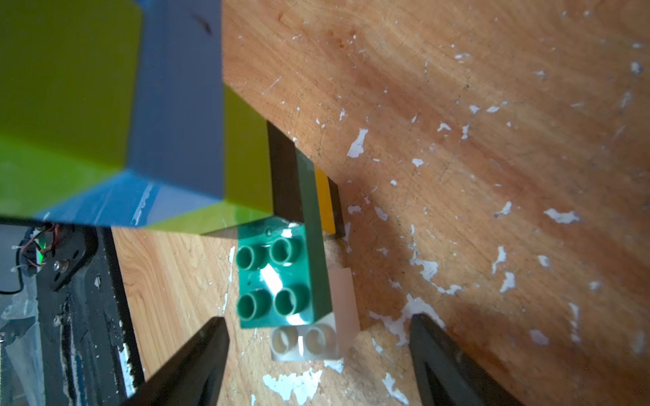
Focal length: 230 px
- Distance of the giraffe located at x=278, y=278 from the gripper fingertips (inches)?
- 1.2 inches, roughly.
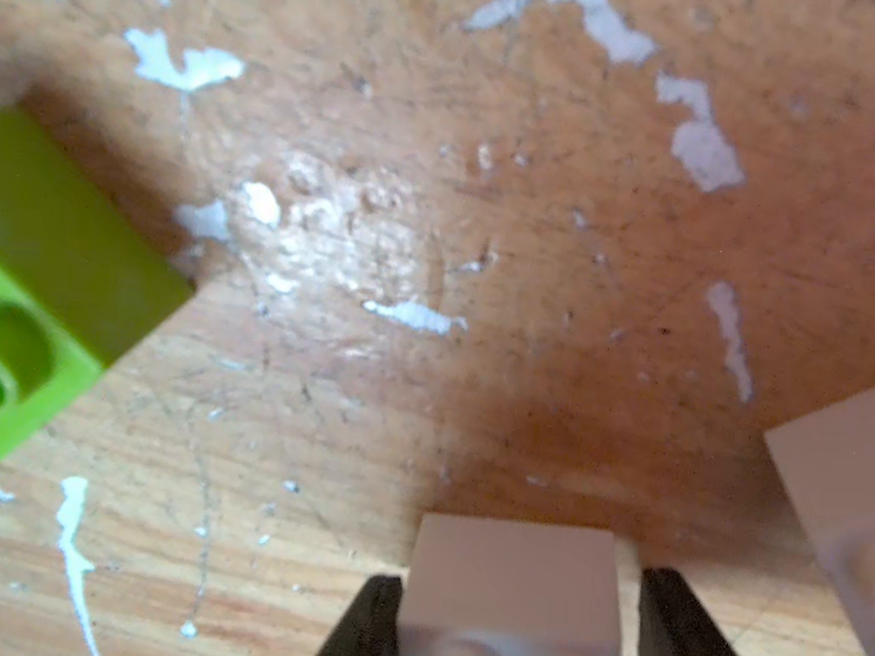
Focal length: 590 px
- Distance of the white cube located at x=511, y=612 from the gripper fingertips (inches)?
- 0.5 inches, roughly.
